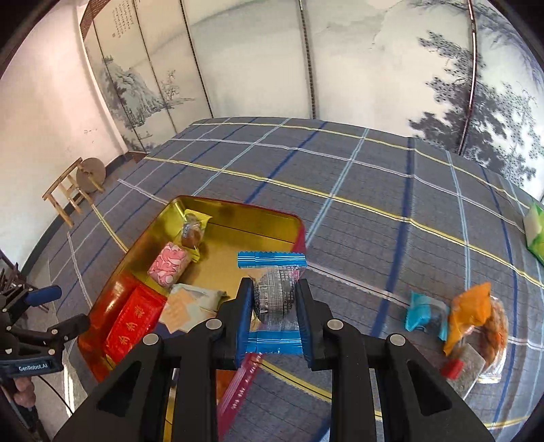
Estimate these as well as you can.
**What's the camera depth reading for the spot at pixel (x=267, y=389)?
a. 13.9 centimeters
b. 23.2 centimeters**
a

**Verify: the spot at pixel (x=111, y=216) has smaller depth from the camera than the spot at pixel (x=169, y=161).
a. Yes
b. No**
a

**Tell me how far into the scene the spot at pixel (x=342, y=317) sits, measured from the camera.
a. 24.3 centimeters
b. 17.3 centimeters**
b

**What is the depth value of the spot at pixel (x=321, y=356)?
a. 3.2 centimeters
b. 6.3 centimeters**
b

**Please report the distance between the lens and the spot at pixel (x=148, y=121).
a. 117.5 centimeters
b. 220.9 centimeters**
a

